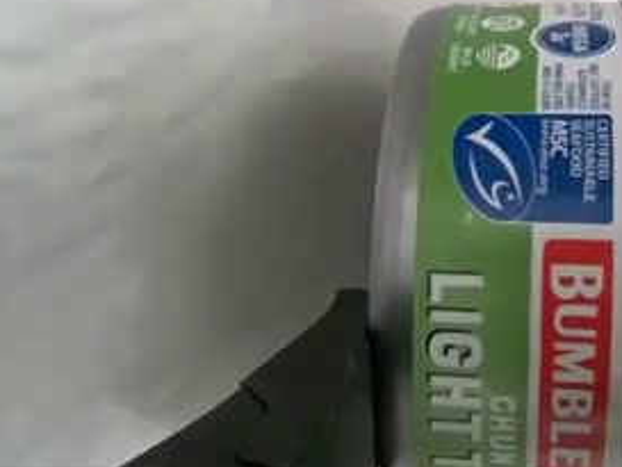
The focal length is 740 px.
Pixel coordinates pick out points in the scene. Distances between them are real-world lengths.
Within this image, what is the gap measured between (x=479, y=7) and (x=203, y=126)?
0.043m

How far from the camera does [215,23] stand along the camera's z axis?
0.111m

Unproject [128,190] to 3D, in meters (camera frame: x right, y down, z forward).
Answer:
(-0.024, -0.006, 0.104)

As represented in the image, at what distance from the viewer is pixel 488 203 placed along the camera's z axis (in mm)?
79

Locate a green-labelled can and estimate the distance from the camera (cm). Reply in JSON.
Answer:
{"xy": [520, 126], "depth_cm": 8.1}

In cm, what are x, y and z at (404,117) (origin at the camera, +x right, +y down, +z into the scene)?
(1.1, -1.4, 8.6)

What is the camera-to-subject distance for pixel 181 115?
0.355 feet

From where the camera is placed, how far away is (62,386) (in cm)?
9.9

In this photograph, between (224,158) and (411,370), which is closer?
(411,370)

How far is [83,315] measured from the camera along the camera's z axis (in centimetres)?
10.0

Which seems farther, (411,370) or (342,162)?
(342,162)

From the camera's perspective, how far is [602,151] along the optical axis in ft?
0.253

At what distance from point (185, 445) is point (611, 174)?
0.050 m

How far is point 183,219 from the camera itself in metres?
0.111

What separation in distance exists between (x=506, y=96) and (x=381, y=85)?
0.060 metres

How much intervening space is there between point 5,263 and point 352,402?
0.045 meters

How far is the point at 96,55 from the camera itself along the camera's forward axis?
0.322ft

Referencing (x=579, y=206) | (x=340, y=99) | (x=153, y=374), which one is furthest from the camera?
(x=340, y=99)
